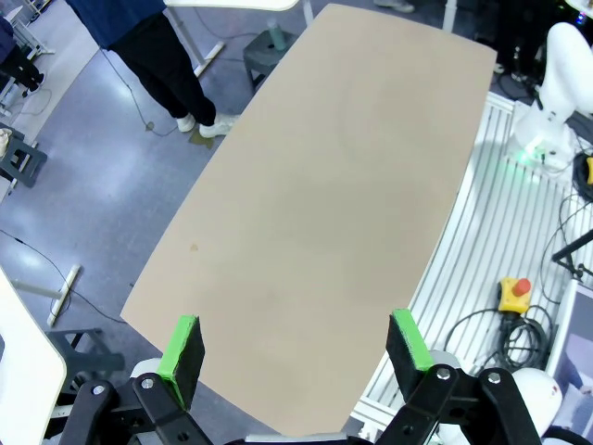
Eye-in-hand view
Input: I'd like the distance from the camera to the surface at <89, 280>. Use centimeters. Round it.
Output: I'd estimate 188 centimeters.
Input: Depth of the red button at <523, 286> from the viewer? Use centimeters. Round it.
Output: Around 64 centimeters.
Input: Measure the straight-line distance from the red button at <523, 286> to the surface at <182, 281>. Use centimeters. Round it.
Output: It's about 81 centimeters.
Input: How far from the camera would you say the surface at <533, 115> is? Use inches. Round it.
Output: Around 29 inches.
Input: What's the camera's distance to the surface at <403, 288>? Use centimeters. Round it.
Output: It's 67 centimeters away.
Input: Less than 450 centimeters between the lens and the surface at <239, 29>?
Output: yes
